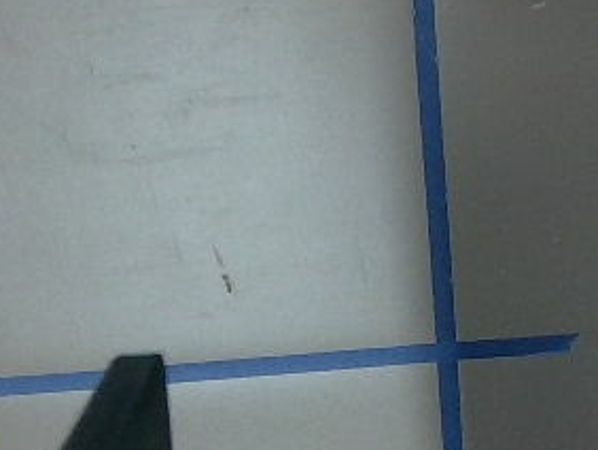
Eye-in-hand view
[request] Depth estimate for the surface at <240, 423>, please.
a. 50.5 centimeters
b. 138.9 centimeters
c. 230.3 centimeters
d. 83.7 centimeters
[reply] a.
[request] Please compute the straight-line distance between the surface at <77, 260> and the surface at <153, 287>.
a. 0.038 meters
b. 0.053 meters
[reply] a.
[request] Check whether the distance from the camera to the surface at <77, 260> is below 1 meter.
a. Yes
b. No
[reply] a.
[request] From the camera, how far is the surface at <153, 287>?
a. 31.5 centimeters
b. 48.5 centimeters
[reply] b.
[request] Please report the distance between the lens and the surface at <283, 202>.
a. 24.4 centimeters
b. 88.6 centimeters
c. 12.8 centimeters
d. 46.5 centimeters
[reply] d.
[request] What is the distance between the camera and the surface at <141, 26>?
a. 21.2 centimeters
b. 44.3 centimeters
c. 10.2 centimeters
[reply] b.
